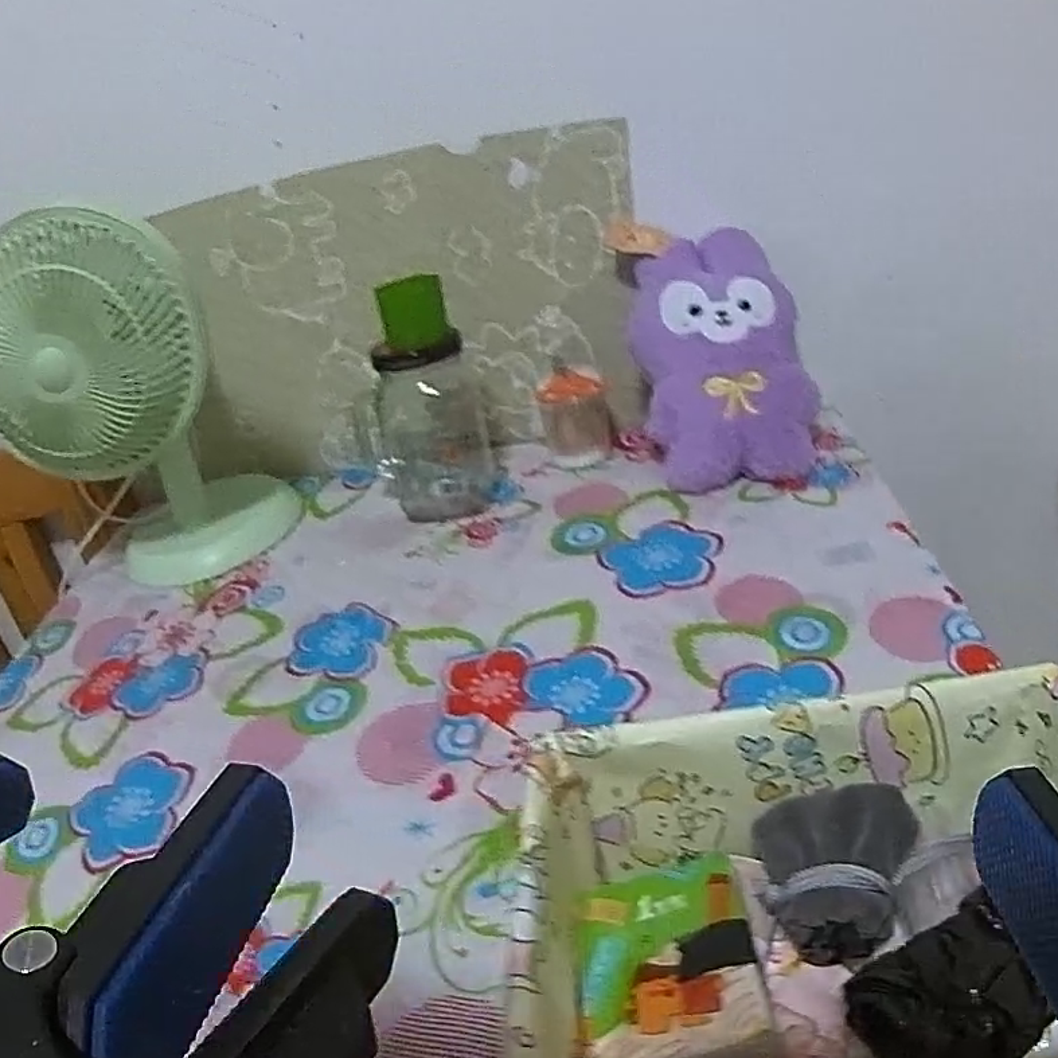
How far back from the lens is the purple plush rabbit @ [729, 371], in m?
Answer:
Estimated at 0.622 m.
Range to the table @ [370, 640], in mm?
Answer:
520 mm from the camera.
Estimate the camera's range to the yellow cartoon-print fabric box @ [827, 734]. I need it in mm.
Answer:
Maybe 280 mm.
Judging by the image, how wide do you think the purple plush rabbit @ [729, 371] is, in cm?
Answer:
It measures about 12.9 cm.
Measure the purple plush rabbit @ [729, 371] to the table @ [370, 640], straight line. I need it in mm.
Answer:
Somewhere around 328 mm.
